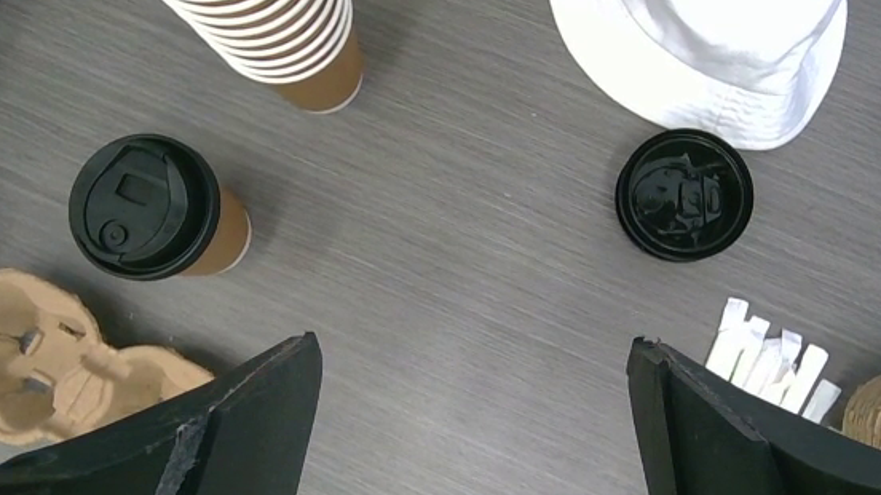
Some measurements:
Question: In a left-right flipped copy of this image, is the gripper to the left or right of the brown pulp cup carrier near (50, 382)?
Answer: left

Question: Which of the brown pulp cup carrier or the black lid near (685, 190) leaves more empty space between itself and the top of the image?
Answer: the brown pulp cup carrier

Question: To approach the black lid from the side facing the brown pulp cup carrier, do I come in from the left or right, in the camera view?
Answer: left

